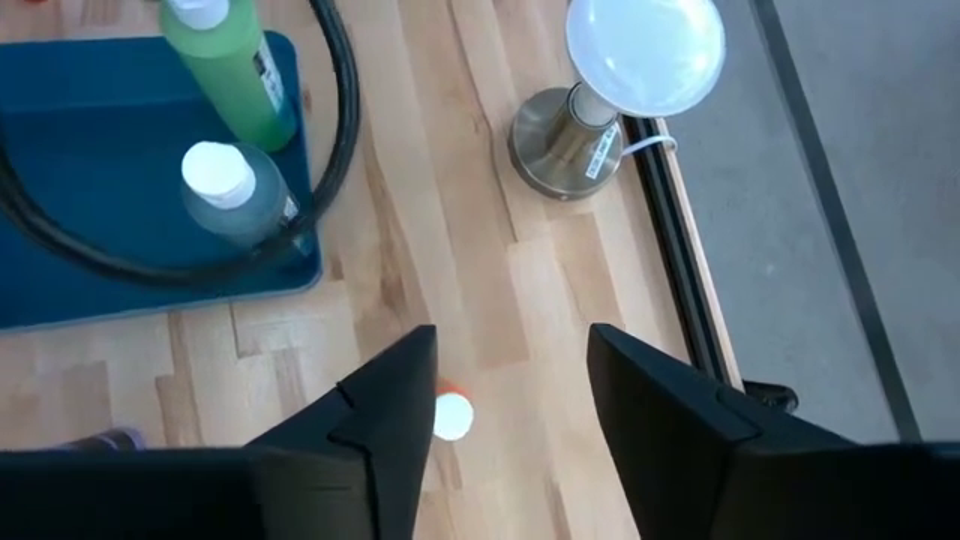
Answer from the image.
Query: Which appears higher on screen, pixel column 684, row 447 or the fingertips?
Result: the fingertips
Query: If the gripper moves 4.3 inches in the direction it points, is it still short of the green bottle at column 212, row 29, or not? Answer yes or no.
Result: yes
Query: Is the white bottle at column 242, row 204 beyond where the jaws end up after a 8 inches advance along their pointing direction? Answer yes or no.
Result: no
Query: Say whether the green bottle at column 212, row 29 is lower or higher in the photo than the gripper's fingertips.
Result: higher
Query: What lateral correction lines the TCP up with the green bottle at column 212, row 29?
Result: left by 5.9 inches
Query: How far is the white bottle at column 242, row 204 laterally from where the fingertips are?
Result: left by 4.9 inches
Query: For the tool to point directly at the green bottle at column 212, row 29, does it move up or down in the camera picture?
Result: up
